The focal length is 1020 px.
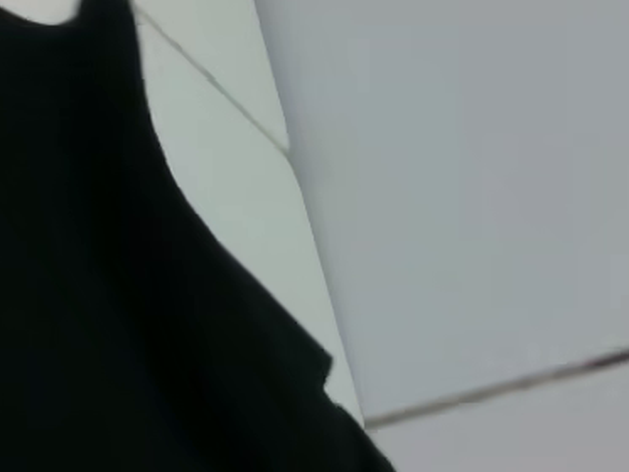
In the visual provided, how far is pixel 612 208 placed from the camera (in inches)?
25.18

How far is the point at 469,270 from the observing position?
0.658m

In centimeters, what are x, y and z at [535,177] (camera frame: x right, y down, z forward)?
(13.7, -3.7, 65.6)

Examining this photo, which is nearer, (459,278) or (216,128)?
(216,128)

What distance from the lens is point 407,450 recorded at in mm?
652

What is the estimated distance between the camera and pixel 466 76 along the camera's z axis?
2.230 feet

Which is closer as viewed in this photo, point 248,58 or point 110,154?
point 110,154

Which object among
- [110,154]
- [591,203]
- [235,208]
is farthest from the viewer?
[591,203]

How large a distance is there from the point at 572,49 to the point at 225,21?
219 mm

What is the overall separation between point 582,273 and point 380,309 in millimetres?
125

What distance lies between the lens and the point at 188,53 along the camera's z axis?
1.766ft

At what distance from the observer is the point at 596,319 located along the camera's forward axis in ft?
2.073

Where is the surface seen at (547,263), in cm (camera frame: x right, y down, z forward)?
(14.2, 1.7, 64.5)

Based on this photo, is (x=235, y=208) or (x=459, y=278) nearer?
(x=235, y=208)

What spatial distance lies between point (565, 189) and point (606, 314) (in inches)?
3.14

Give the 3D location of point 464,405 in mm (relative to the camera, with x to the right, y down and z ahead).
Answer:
(92, 104, 646)

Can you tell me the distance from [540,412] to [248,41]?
0.980 feet

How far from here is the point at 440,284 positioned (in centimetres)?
66.3

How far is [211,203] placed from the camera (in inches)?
19.66

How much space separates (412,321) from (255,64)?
19.7 cm

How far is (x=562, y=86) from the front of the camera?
26.01 inches

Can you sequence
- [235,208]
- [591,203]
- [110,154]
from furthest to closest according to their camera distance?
1. [591,203]
2. [235,208]
3. [110,154]

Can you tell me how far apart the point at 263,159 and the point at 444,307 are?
0.149 metres
